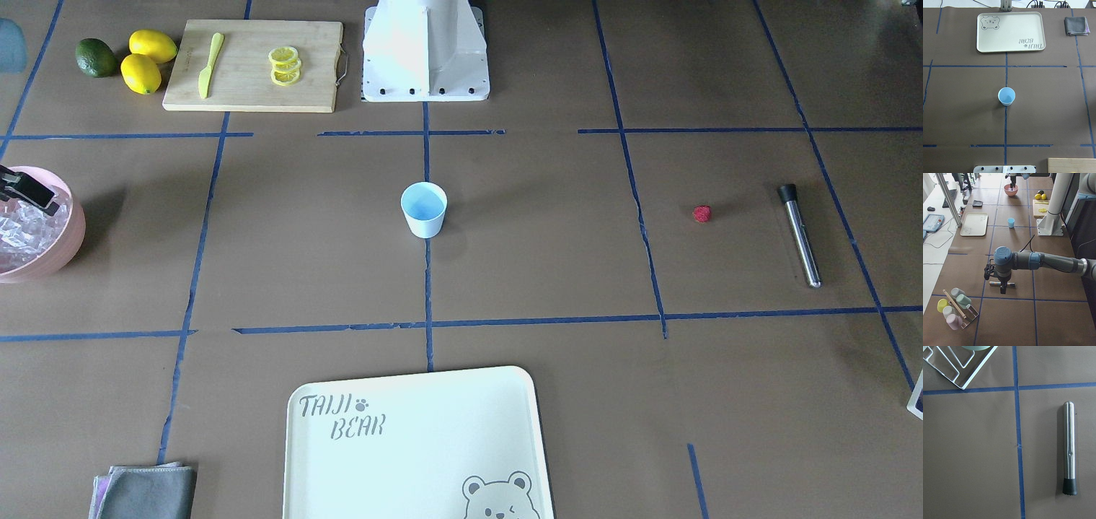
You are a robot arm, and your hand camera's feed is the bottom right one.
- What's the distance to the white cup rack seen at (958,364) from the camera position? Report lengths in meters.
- 0.394 m
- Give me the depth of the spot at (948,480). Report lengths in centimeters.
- 39.7 cm
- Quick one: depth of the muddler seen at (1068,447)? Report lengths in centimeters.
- 37.2 cm
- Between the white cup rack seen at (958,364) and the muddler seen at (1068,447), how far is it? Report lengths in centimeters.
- 31.3 cm
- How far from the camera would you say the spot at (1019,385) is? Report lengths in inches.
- 15.5 in
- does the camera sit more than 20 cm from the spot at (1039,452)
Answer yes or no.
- yes
